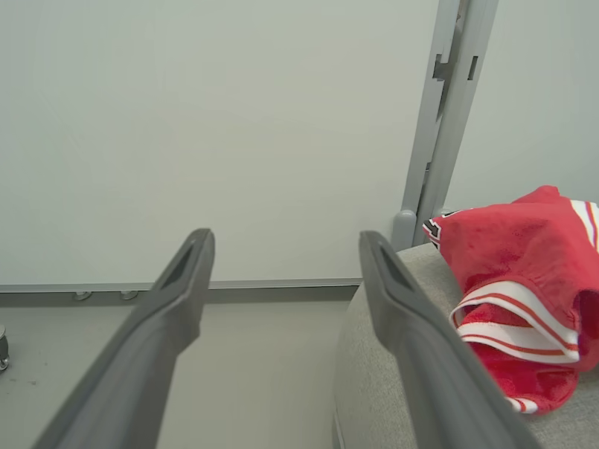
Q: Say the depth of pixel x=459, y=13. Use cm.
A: 52.9
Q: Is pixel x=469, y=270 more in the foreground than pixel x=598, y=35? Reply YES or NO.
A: YES.
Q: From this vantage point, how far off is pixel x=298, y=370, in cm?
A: 65.6
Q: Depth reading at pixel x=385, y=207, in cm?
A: 67.4
